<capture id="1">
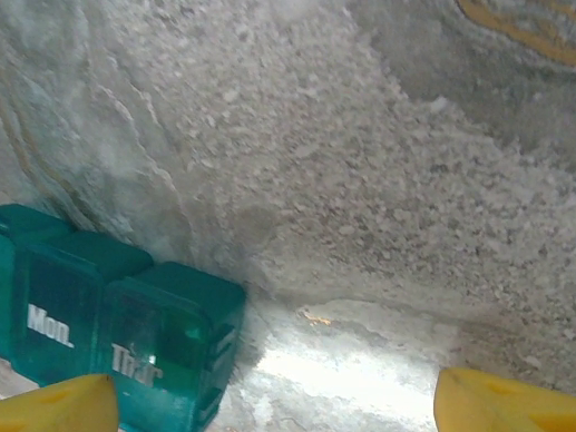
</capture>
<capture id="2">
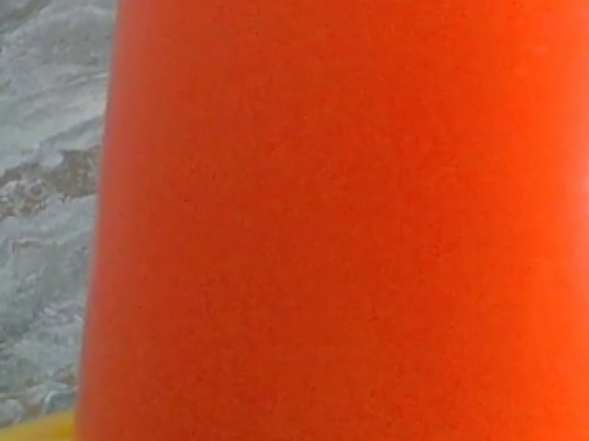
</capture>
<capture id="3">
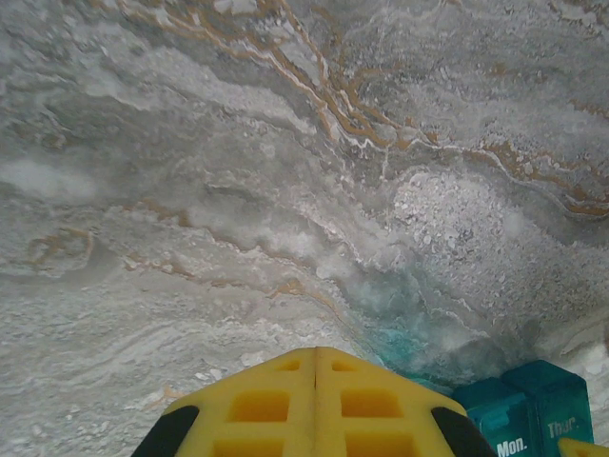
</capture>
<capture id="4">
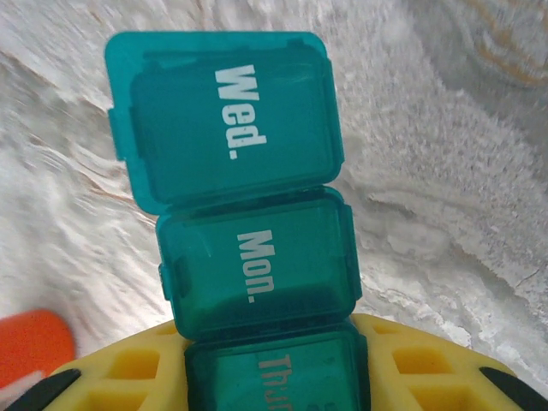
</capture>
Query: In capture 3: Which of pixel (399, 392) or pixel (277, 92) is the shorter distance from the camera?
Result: Pixel (399, 392)
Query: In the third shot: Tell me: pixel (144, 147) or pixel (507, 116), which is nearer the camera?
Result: Pixel (144, 147)
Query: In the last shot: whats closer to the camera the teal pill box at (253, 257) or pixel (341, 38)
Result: The teal pill box at (253, 257)
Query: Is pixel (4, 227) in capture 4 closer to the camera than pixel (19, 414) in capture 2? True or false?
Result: True
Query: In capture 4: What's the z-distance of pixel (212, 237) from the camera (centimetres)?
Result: 7 cm
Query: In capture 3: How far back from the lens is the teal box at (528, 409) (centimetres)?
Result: 16 cm
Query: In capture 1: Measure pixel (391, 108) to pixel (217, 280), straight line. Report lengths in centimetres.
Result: 6 cm
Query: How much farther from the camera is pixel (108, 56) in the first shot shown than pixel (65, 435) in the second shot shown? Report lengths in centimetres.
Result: 3 cm
